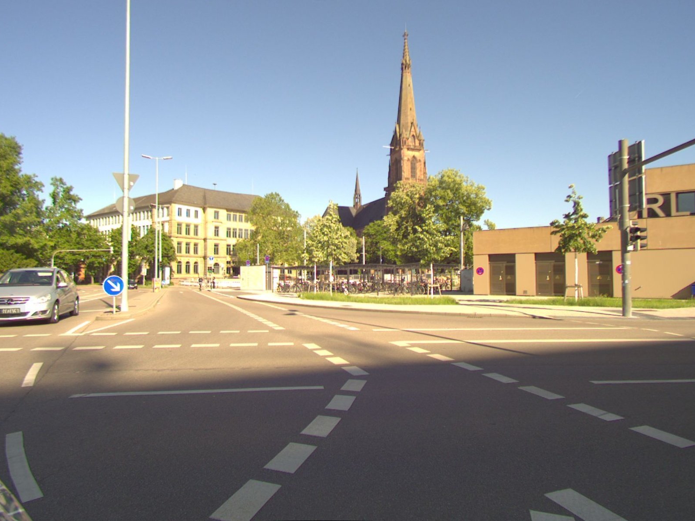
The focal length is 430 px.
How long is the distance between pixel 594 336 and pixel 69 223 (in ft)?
209

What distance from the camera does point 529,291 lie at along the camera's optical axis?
29.8m

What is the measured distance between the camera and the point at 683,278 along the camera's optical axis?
25485 millimetres

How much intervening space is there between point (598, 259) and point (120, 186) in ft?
89.1

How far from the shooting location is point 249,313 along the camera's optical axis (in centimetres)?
1533

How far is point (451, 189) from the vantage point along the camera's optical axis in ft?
254

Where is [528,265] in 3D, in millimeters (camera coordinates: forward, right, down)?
(29760, 12122, 353)

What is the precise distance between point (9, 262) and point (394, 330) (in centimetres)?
5785

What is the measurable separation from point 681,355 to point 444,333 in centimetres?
419

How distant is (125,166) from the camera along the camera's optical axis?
46.3 ft

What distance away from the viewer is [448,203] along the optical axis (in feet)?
262

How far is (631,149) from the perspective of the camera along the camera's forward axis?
1616 centimetres

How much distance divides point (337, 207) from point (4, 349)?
845 inches

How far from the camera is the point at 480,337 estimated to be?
9547 mm

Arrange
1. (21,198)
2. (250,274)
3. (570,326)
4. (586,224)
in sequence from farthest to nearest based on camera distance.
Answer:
(21,198), (250,274), (586,224), (570,326)

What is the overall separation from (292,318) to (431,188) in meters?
66.6

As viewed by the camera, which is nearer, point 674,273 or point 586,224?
point 586,224

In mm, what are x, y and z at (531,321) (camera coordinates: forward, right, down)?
(13301, 5470, 1791)

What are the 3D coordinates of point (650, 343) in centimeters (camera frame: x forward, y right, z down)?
(896, 601, 160)

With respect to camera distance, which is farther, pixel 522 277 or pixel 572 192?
pixel 522 277

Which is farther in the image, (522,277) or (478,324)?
(522,277)

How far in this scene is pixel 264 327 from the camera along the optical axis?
11199mm

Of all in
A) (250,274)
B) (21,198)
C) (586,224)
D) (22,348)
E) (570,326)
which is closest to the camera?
(22,348)
